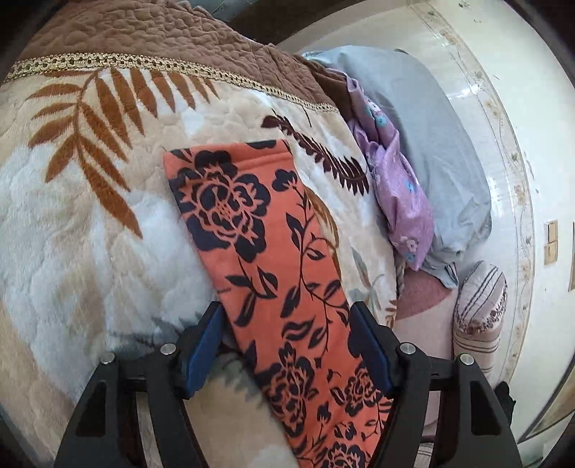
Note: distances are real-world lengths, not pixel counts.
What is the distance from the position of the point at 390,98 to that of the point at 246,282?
18.66 inches

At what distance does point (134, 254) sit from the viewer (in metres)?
0.088

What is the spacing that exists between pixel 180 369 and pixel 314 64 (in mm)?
464

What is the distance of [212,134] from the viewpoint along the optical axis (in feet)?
0.479

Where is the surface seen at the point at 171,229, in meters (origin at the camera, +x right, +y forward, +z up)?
(-0.063, 0.108, 0.010)

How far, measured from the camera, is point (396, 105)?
354 millimetres

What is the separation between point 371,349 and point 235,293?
7.9 centimetres

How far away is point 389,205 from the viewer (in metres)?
0.318

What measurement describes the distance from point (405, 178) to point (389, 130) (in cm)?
9.7

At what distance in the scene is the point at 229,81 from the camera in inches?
6.70

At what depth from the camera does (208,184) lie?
12.8 centimetres

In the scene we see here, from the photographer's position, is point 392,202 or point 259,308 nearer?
point 259,308

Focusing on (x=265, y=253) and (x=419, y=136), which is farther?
(x=419, y=136)

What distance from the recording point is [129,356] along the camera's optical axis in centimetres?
7.3

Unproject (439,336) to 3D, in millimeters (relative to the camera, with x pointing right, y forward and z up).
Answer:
(400, 442, -232)

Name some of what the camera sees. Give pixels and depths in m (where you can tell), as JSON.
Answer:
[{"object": "plush leaf-pattern blanket", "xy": [90, 223]}, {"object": "white wall", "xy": [532, 108]}, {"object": "grey cloth", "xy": [442, 151], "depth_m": 0.380}, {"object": "purple flowered garment", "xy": [399, 187], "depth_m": 0.322}, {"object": "orange garment", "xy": [273, 259], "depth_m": 0.148}]

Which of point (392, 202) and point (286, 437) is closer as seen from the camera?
point (286, 437)

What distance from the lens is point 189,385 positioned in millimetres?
62
